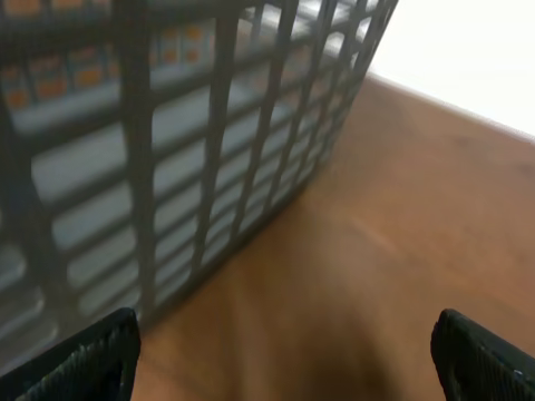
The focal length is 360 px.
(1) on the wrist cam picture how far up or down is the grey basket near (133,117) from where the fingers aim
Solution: Should be 4.8 cm up.
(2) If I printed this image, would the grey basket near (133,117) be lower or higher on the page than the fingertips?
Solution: The grey basket near (133,117) is higher in the image.
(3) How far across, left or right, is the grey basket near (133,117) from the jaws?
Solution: 4.3 cm left, approximately.
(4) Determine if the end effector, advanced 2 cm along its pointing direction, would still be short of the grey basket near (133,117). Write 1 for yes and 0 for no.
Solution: 1
